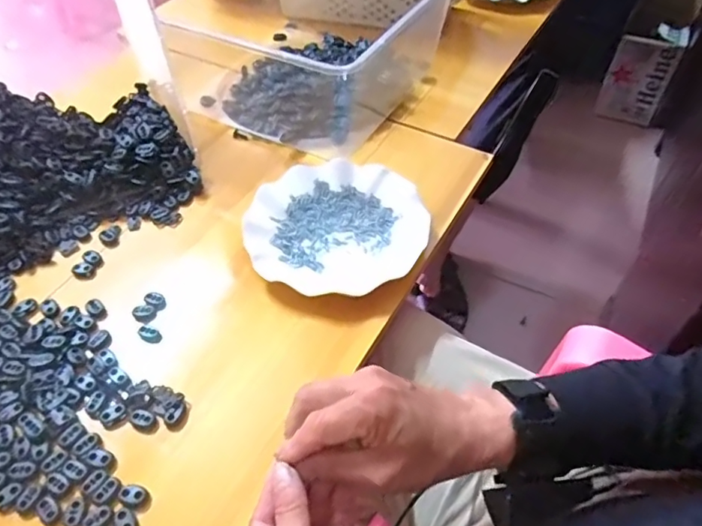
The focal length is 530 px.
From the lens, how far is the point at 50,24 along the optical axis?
0.612m

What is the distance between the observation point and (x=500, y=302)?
112.1cm

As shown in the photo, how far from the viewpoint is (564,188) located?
1.368 meters

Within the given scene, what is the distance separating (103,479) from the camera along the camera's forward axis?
387 millimetres

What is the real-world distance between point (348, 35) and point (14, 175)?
1.835ft

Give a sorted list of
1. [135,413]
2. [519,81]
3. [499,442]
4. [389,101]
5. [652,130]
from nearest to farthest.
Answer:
[499,442] < [135,413] < [389,101] < [519,81] < [652,130]

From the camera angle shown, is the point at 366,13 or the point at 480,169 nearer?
the point at 480,169

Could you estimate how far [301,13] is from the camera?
0.879 m

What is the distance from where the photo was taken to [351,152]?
2.129 feet

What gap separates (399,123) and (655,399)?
441mm

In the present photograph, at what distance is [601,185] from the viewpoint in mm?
1399

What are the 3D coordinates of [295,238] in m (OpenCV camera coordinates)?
(-0.057, -0.025, 0.539)

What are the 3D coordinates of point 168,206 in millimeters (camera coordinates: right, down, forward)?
(-204, -63, 582)

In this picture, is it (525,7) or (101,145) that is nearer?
(101,145)

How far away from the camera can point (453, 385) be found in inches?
19.69

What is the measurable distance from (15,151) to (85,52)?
6.11 inches

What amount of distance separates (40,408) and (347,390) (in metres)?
0.268

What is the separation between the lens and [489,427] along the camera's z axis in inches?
13.70

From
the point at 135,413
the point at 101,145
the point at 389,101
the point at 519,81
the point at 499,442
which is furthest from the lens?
the point at 519,81

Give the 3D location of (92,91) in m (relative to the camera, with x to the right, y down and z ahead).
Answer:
(-0.323, -0.215, 0.649)

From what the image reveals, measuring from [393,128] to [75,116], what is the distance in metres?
0.402

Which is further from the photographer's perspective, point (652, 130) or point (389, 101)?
point (652, 130)

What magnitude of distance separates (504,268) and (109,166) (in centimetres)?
86.3
